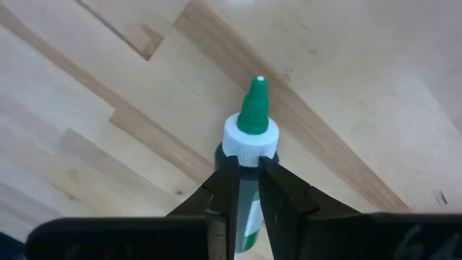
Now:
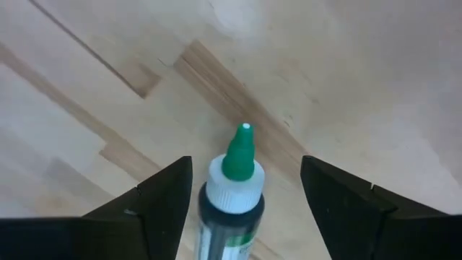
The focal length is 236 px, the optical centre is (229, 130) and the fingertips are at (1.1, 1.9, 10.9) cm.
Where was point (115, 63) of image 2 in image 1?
[117, 24]
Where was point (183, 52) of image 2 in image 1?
[184, 9]
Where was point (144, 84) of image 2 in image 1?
[147, 45]
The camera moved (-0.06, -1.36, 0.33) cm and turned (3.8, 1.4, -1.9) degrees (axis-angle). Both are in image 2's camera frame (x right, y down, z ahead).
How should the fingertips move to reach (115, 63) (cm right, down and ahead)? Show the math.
Match in image 1: (117, 24)
Lens distortion: small
Corrected for the turn = (117, 24) rotated by (-3.8, -1.4, 1.9) degrees = (116, 38)
Disparity in y = 38 - 63 = -25 px
Pixels from centre = 38 - 130 = -92 px
Depth = (focal length · move down - pixels from centre · move ahead) / disparity = (236 · (-1.36) - (-92) · 0.33) / (-25) = (-320.96 - (-30.36)) / (-25) = -290.6 / (-25) = 11.6 cm
Right of the camera = (x - centre x) · depth / focal length = (115 - 229) · 11.6 / 236 = -5.6 cm
Down from the camera = (y - centre y) · depth / focal length = (63 - 130) · 11.6 / 236 = -3.3 cm
From the fingertips = (right, down, depth) - fingertips = (-5.6, -3.3, 11.6) - (1.1, 1.9, 10.9) = (-6.7, -5.2, 0.7) cm
Is that point where the fingertips would close? no
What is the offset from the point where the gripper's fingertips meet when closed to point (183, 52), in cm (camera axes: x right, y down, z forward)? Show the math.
Match in image 1: (184, 9)
Lens distortion: small
Corrected for the turn = (184, 9) rotated by (-3.8, -1.4, 1.9) degrees = (183, 26)
Disparity in y = 26 - 52 = -26 px
Pixels from centre = 26 - 130 = -104 px
Depth = (focal length · move down - pixels from centre · move ahead) / disparity = (236 · (-1.36) - (-104) · 0.33) / (-26) = (-320.96 - (-34.32)) / (-26) = -286.64 / (-26) = 11.0 cm
Right of the camera = (x - centre x) · depth / focal length = (183 - 229) · 11.0 / 236 = -2.1 cm
Down from the camera = (y - centre y) · depth / focal length = (52 - 130) · 11.0 / 236 = -3.6 cm
From the fingertips = (right, down, depth) - fingertips = (-2.1, -3.6, 11.0) - (1.1, 1.9, 10.9) = (-3.2, -5.5, 0.1) cm
Is that point where the fingertips would close? no
